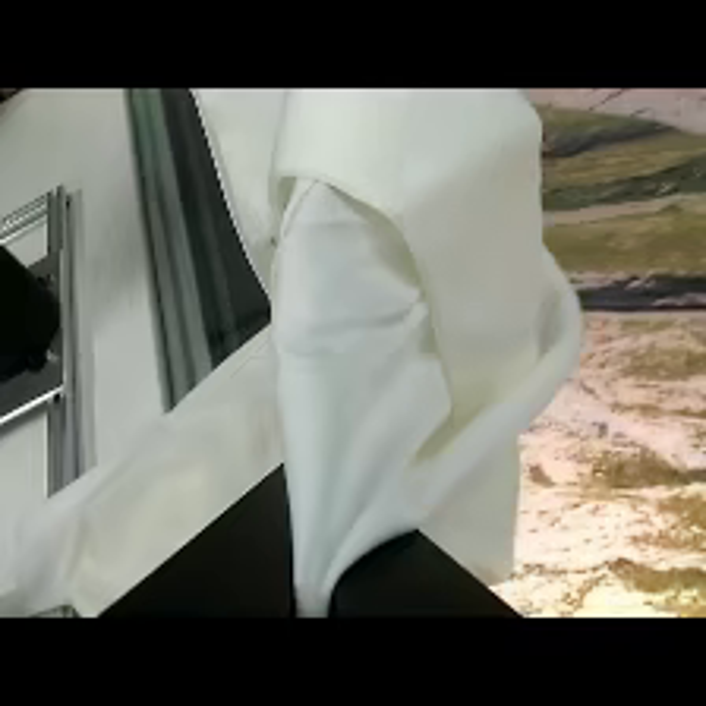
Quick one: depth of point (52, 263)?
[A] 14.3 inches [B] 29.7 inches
[B]
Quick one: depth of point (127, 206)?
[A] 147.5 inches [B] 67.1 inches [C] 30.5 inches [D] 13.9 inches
[C]
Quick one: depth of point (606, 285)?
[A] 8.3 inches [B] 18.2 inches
[B]
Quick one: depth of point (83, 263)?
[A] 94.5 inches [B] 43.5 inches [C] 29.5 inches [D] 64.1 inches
[C]
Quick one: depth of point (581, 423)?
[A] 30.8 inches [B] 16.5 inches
[B]
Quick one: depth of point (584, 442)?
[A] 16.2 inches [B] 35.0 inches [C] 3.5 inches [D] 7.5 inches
[A]
